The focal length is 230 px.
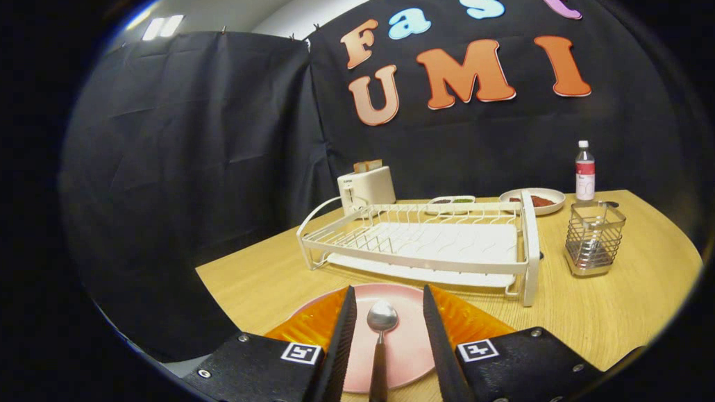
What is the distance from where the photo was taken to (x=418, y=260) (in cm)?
26.1

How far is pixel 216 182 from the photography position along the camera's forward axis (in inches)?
32.59

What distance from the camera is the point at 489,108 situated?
60.4 centimetres

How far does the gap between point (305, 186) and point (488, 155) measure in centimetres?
81.1

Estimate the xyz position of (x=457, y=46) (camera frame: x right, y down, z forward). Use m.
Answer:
(0.341, -0.651, 0.580)

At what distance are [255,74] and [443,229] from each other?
1.162 m

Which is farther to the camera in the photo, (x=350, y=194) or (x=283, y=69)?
(x=283, y=69)

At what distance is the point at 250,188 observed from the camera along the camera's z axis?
0.935m

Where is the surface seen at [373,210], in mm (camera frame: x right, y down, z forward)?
(40, 27, 558)

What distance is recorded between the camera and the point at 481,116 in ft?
2.085

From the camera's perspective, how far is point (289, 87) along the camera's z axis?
1.006 metres

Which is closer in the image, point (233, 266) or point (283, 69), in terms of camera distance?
point (233, 266)

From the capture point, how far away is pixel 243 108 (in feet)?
2.894

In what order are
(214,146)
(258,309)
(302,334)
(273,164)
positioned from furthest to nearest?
1. (273,164)
2. (214,146)
3. (258,309)
4. (302,334)

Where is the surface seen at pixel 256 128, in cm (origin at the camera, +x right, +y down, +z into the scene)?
(-47.7, -37.7, 93.1)

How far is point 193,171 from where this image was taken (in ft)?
2.471

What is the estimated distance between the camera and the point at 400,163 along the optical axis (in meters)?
0.912

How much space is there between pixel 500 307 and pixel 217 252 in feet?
3.365

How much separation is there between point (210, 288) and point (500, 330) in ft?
1.718

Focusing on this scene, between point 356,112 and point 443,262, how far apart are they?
0.931m

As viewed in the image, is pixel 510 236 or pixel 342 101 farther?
pixel 342 101

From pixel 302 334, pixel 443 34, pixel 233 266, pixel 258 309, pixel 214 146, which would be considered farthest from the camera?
pixel 214 146

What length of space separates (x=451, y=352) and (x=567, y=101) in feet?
2.690
